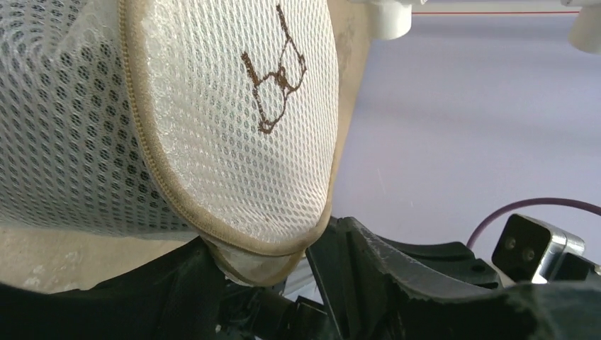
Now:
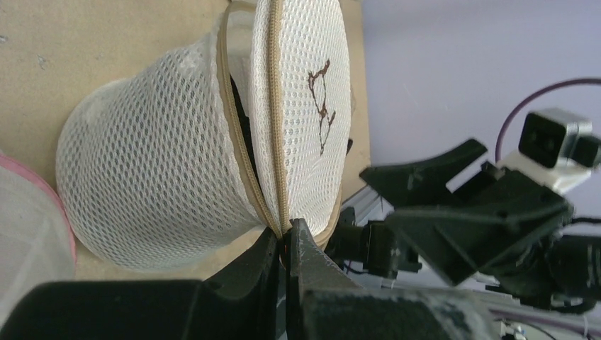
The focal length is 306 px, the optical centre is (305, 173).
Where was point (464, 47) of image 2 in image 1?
[443, 152]
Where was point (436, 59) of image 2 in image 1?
[415, 154]
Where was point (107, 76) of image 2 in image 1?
out of view
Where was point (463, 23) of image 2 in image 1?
[448, 130]
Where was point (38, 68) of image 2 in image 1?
out of view
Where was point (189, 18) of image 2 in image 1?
out of view
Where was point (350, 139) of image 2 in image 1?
hidden
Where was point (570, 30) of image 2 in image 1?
[537, 172]
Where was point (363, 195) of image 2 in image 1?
[301, 266]
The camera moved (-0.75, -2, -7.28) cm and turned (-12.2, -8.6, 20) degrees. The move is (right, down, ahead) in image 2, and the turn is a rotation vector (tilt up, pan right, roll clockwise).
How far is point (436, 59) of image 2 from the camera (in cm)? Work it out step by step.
In image 1: (415, 154)
Lens distortion: small
Without the rotation = (415, 154) rotated by (12.2, 8.6, -20) degrees = (450, 34)
Shift in y = 34 - 59 = -25 px
Pixels from centre = 34 - 173 = -139 px
Depth = (focal length × move down - pixels from centre × move ahead) / shift = (306 × (-2) - (-139) × (-7.28)) / (-25) = (-612 - 1011.92) / (-25) = -1623.92 / (-25) = 65.0 cm
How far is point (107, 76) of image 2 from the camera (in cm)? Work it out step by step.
In image 1: out of view, so can't triangulate
Estimated depth ≈ 23.1 cm
